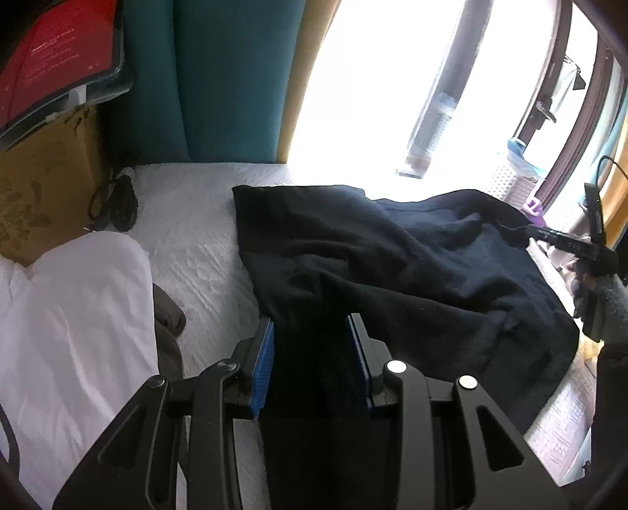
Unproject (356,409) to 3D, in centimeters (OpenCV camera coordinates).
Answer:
(2.8, 9.0, 12.5)

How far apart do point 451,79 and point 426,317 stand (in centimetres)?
46.1

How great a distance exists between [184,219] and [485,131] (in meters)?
0.558

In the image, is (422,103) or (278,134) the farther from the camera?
(422,103)

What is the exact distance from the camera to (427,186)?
1.296ft

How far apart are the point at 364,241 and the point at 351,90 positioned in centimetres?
30.8

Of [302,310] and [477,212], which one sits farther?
[477,212]

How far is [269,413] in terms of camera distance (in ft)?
0.413

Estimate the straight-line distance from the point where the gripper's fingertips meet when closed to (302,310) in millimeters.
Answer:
33

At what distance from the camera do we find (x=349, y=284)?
17.1cm

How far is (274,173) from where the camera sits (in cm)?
31.5

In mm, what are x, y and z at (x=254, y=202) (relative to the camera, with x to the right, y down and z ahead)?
(-59, -61, 243)

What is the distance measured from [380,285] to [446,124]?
0.437m

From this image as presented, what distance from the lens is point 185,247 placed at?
0.201m

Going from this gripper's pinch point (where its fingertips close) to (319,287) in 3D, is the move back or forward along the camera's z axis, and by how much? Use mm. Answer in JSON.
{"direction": "forward", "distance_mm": 44}

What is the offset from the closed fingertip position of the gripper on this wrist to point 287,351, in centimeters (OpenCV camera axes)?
(-1.4, 2.3, 1.6)

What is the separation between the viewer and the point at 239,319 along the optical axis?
170 millimetres

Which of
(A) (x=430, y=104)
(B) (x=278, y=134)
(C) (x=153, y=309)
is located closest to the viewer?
(C) (x=153, y=309)

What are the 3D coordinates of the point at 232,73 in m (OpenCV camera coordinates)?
(-0.087, -0.211, 0.200)

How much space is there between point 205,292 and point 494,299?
28.8 cm

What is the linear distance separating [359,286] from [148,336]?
0.147 meters

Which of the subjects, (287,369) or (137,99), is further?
(137,99)

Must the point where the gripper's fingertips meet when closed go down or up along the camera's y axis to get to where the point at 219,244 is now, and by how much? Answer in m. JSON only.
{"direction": "up", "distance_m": 0.050}

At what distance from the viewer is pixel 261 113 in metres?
0.258

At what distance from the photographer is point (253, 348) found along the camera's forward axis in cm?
9.0

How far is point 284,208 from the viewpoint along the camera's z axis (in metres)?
0.237

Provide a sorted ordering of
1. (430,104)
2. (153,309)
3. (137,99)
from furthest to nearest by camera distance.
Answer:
(430,104) > (137,99) > (153,309)
